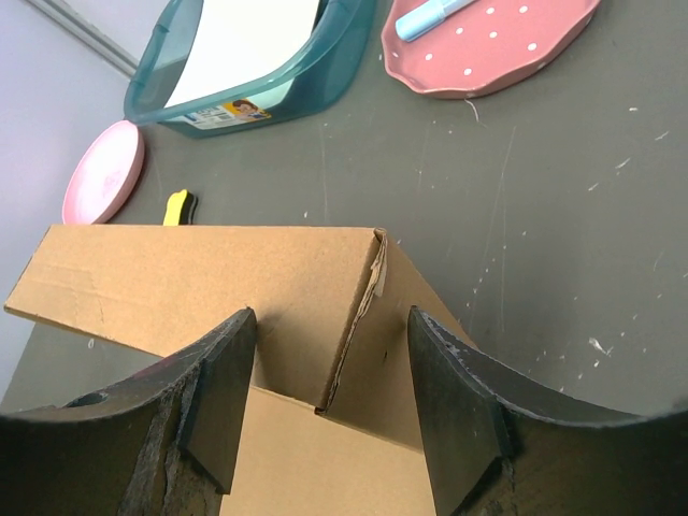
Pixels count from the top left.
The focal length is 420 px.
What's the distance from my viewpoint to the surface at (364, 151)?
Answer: 16.0 in
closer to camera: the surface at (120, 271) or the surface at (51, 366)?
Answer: the surface at (120, 271)
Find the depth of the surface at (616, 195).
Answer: 10.6 in
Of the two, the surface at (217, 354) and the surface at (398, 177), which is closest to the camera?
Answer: the surface at (217, 354)
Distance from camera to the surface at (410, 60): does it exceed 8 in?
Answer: yes
